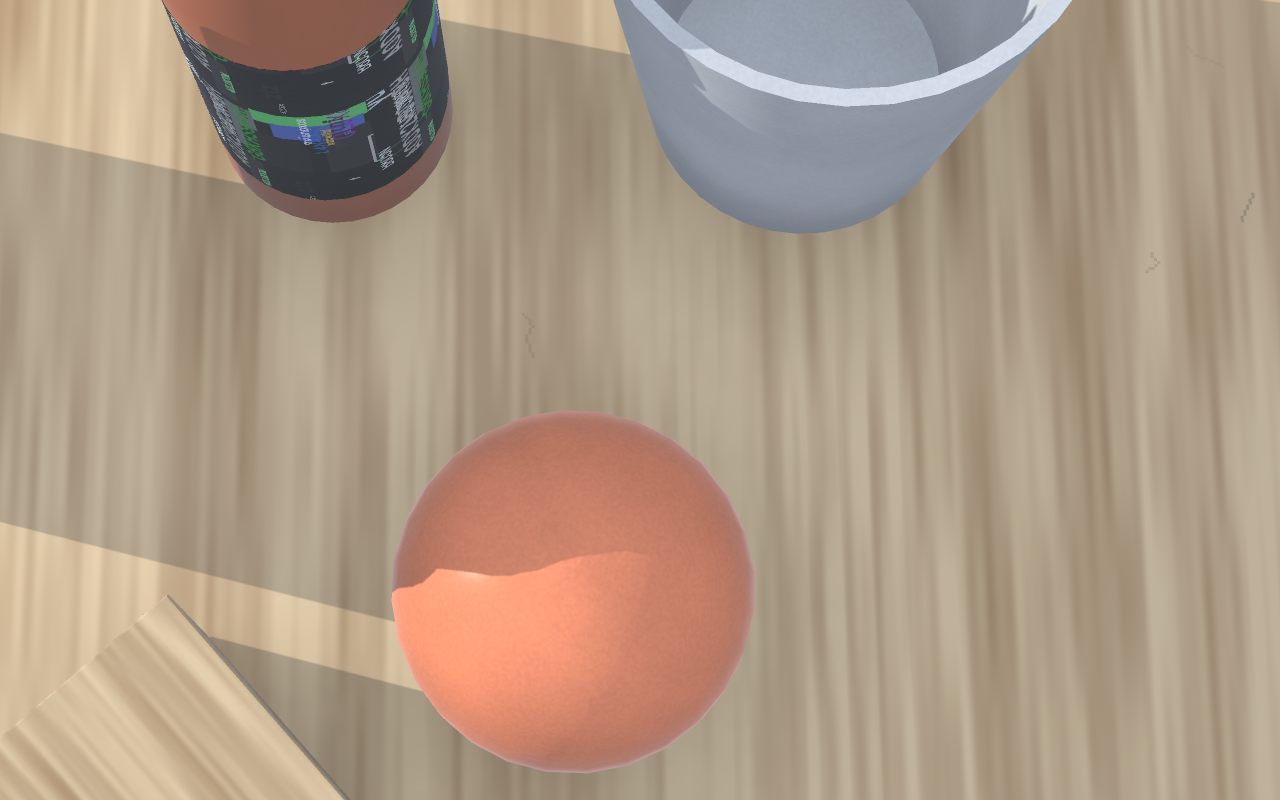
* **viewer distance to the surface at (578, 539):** 457 mm
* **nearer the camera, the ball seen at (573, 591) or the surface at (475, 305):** the ball seen at (573, 591)
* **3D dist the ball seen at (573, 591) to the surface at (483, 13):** 150 mm
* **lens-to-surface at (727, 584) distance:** 470 mm
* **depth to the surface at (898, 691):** 518 mm
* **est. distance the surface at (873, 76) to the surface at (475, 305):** 94 mm
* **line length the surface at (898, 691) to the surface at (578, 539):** 93 mm
